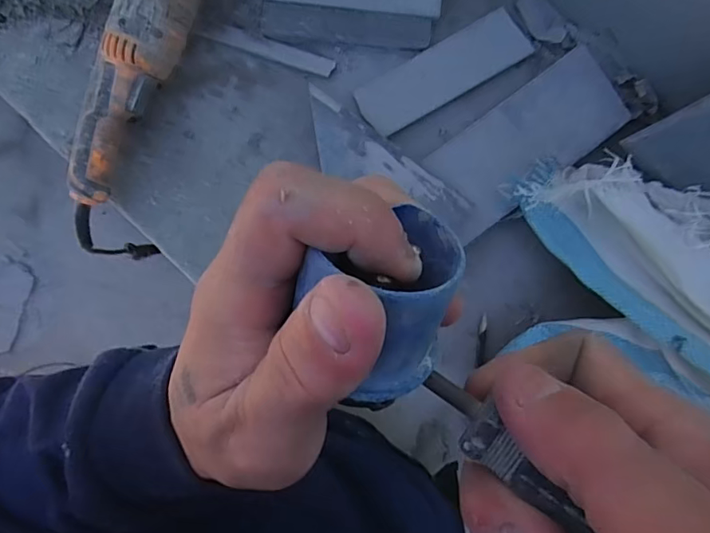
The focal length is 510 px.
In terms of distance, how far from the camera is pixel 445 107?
512mm

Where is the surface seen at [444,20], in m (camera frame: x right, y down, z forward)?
(0.090, -0.249, 0.511)

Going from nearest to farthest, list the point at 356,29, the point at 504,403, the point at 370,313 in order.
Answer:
1. the point at 370,313
2. the point at 504,403
3. the point at 356,29

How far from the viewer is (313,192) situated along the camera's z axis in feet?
0.388

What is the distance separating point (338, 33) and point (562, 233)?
287mm

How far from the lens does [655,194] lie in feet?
1.468

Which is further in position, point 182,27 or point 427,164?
point 427,164

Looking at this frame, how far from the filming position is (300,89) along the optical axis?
19.97 inches

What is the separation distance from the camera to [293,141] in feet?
1.674

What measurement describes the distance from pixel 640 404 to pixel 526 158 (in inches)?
15.51

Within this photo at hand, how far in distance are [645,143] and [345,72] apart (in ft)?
0.945

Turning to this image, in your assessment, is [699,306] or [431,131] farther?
[431,131]

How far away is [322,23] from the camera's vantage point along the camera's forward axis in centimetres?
49.3

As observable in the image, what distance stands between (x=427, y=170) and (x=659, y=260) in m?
0.213

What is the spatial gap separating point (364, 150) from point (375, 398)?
0.366 meters

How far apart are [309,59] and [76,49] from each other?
22.7cm

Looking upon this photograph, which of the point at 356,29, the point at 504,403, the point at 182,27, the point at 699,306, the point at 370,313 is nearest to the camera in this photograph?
the point at 370,313

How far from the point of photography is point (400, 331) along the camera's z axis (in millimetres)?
127

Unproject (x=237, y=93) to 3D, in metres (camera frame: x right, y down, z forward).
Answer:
(-0.118, -0.174, 0.506)

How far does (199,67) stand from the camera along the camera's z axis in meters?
0.500

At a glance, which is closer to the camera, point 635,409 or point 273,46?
point 635,409

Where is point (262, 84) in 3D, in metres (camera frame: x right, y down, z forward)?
(-0.093, -0.184, 0.506)

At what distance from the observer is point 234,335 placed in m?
0.135
